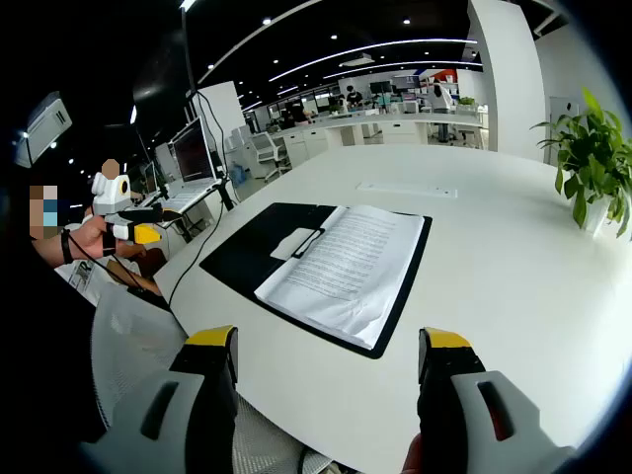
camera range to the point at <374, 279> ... 0.301 m
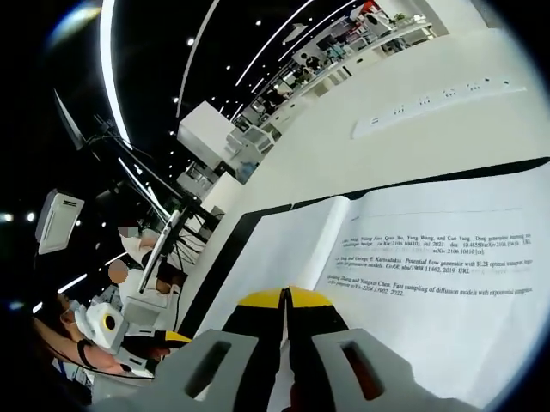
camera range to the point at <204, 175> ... 4.546 m
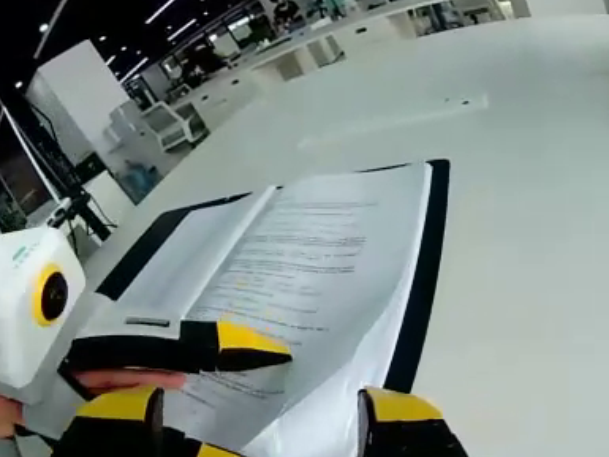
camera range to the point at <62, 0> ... 2.303 m
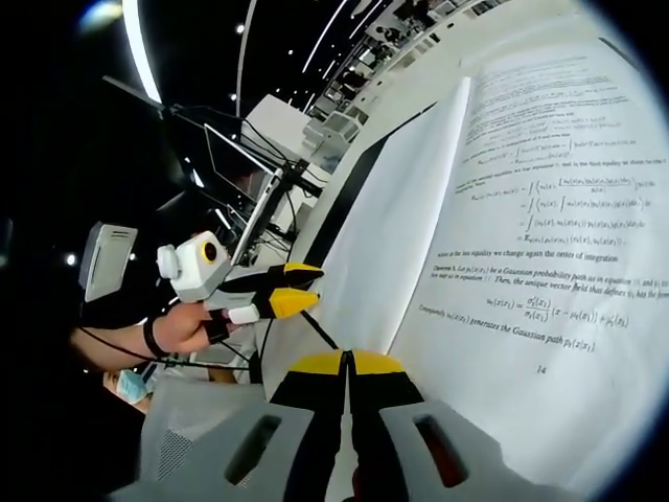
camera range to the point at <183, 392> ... 0.201 m
